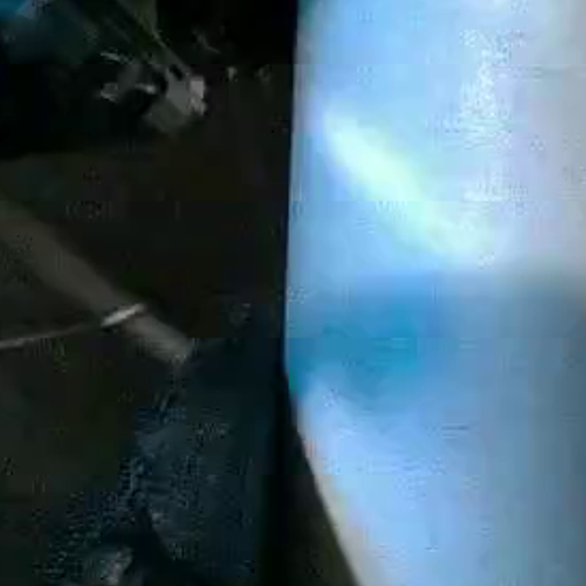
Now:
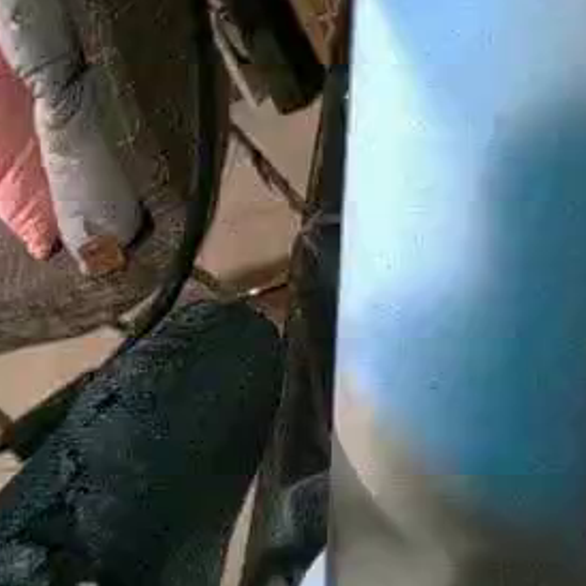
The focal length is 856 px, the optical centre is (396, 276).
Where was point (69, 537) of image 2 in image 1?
on the gripper
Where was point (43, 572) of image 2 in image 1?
on the gripper
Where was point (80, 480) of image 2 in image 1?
on the gripper
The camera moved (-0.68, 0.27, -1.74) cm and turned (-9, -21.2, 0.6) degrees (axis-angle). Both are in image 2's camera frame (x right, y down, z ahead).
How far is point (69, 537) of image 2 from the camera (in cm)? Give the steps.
In image 1: it moves with the camera, so can't triangulate
Estimated depth ~ 6.7 cm
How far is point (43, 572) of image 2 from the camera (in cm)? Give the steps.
In image 1: it moves with the camera, so can't triangulate
Estimated depth ~ 6.4 cm
